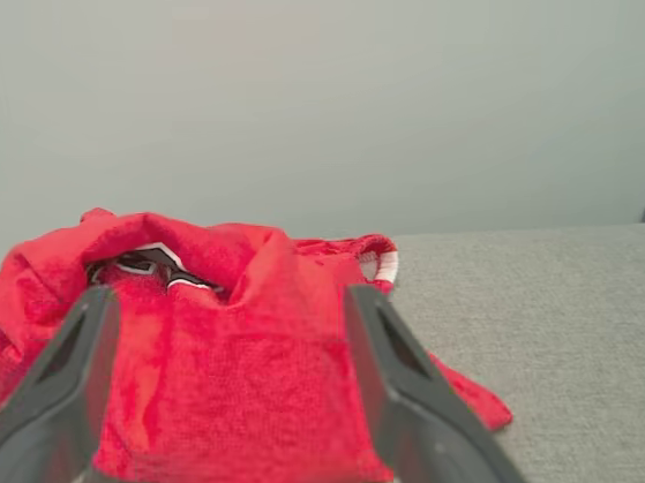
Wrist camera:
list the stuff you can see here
a red garment or cloth, two grey gripper fingers, a grey textured surface and a pale wall.
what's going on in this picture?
a gripper's two dark fingers are held over a crumpled piece of cloth lying on a grey fabric-like surface in front of a plain pale wall.
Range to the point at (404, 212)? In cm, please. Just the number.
71.7
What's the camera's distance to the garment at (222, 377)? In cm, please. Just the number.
22.3
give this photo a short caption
gripper reaching for red fabric
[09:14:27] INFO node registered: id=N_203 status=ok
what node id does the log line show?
N_203
